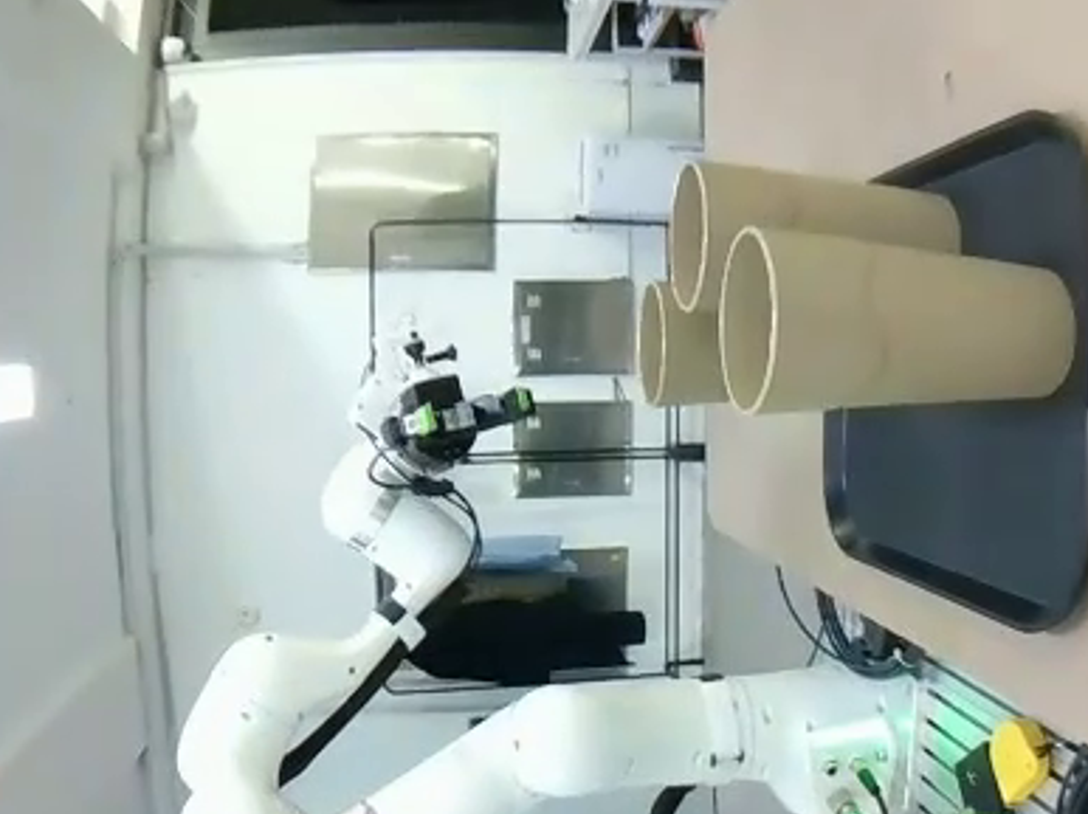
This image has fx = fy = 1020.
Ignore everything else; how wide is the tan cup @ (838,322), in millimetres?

about 71 mm

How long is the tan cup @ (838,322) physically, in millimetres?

about 172 mm

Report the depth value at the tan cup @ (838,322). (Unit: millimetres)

about 421 mm

